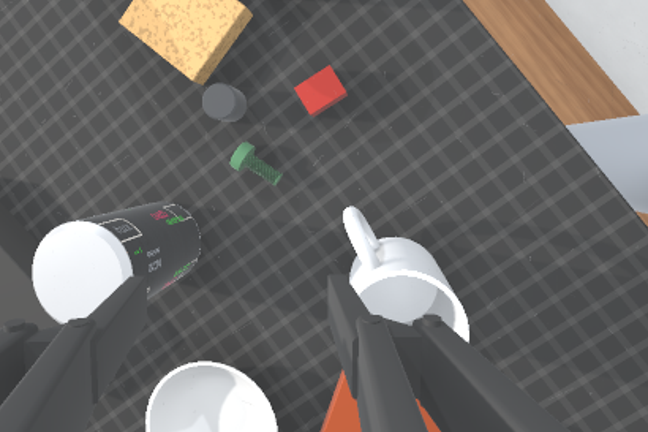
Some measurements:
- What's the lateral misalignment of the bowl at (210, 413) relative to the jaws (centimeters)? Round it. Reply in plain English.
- The arm's lateral step to align the jaws with the bowl at (210, 413) is 4cm to the left.
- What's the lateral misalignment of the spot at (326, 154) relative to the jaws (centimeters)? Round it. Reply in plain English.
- The arm's lateral step to align the jaws with the spot at (326, 154) is 6cm to the right.
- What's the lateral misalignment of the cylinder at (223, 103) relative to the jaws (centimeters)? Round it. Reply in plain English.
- The arm's lateral step to align the jaws with the cylinder at (223, 103) is 2cm to the left.
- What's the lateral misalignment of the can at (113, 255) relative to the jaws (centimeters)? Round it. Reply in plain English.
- The arm's lateral step to align the jaws with the can at (113, 255) is 8cm to the left.
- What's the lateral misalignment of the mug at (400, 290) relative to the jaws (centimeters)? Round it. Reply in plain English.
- The arm's lateral step to align the jaws with the mug at (400, 290) is 11cm to the right.
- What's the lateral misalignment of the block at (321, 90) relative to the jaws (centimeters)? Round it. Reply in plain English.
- The arm's lateral step to align the jaws with the block at (321, 90) is 5cm to the right.
